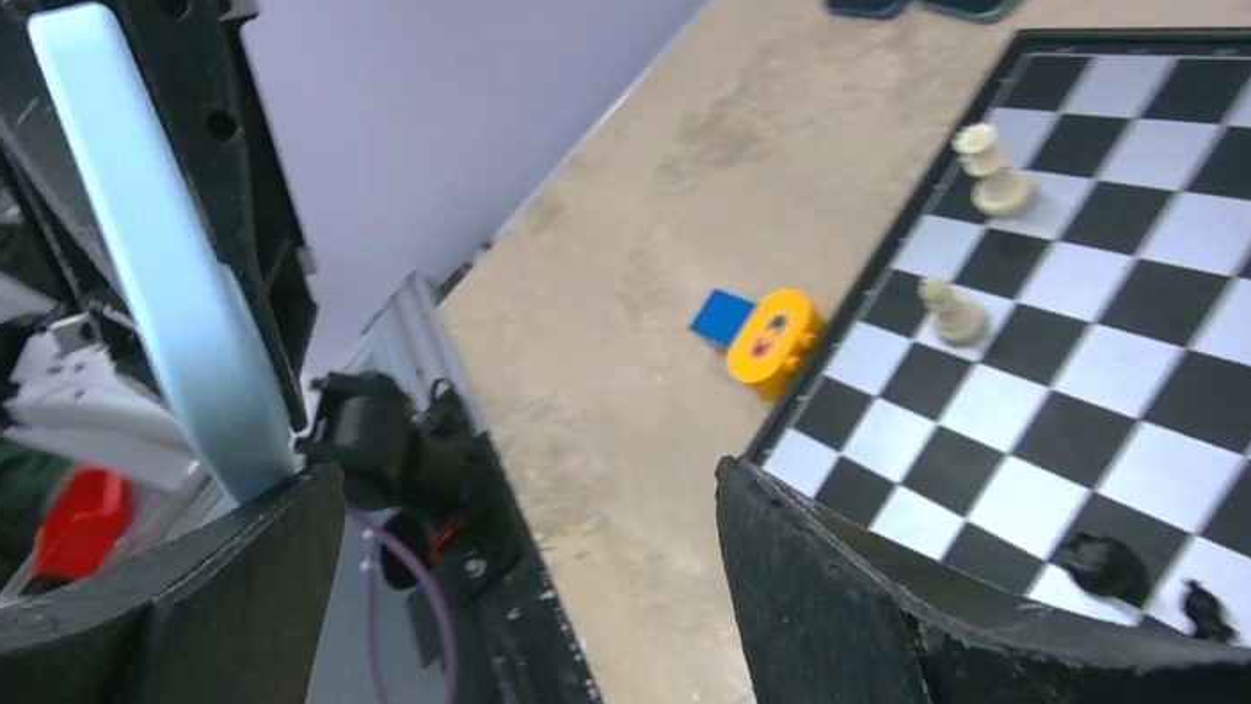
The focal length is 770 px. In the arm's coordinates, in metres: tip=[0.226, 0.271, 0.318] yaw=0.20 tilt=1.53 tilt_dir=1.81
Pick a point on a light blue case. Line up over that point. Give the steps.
Light blue case: pixel (198, 331)
Spot straight below the gripper: (519, 513)
Gap right in the image ~ 0.009 m (as if seen from straight overhead; perspective puts the point's pixel left of the landing spot)
Gap up in the image ~ -0.007 m (as if seen from straight overhead; perspective puts the point's pixel above the landing spot)
Image right, in the arm's axes = (cos(yaw), sin(yaw)) = (cos(0.20), sin(0.20)) = (0.980, 0.199)
Image up, in the arm's axes = (-sin(yaw), cos(yaw)) = (-0.199, 0.980)
Move = gap right * image right + gap up * image up = 0.009 * (0.980, 0.199) + (-0.007) * (-0.199, 0.980) = (0.010, -0.005) m
Goal = tip + move = (0.226, 0.271) + (0.010, -0.005) = (0.236, 0.266) m
Length of the move = sqrt(0.010**2 + (-0.005)**2) = 0.011 m
Lined up before the move (within 0.02 m)? 0.011 < 0.02, so yes
